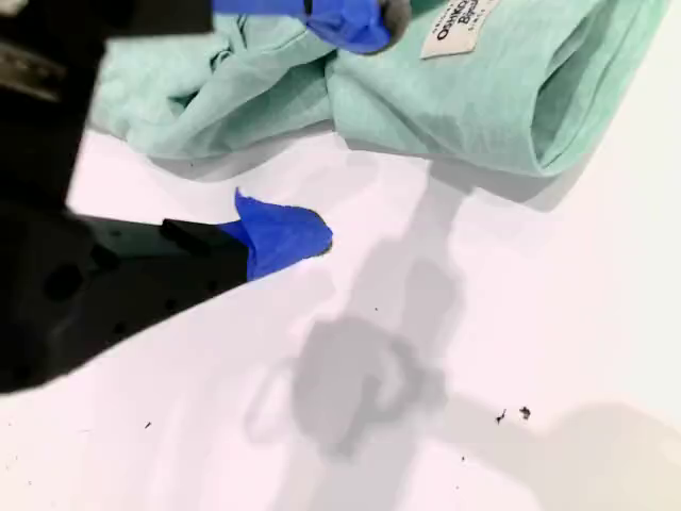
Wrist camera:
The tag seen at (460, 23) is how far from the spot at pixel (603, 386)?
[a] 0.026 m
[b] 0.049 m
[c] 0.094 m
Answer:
[c] 0.094 m
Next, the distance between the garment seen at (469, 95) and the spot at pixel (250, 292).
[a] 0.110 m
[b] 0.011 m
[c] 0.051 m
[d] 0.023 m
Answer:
[a] 0.110 m
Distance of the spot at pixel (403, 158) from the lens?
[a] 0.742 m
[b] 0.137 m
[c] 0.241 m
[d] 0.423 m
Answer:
[b] 0.137 m
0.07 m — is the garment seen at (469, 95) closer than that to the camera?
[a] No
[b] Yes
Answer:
[a] No
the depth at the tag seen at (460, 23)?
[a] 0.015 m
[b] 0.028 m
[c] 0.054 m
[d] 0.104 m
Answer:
[d] 0.104 m
